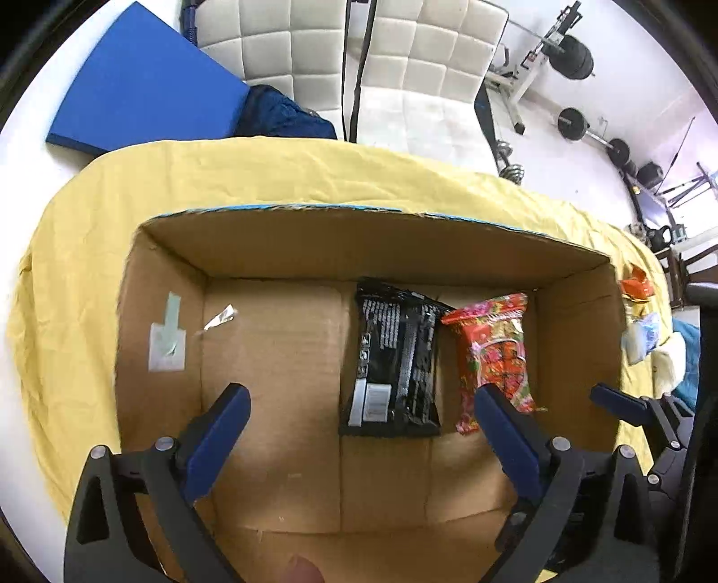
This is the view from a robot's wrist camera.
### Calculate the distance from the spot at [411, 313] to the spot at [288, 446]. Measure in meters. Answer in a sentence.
The 3D distance between the spot at [411, 313] and the spot at [288, 446] comes to 0.146 meters.

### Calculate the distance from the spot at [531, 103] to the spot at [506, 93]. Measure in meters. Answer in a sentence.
The 3D distance between the spot at [531, 103] and the spot at [506, 93] comes to 0.370 meters.

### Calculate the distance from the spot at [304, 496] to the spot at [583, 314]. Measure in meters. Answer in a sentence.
The 3D distance between the spot at [304, 496] and the spot at [583, 314] comes to 0.287 meters.

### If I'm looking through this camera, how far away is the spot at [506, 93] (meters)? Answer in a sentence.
Seen from the camera, the spot at [506, 93] lies at a depth of 1.312 meters.

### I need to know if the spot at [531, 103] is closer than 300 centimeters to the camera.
Yes.

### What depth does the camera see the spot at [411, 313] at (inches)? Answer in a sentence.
The spot at [411, 313] is at a depth of 8.0 inches.

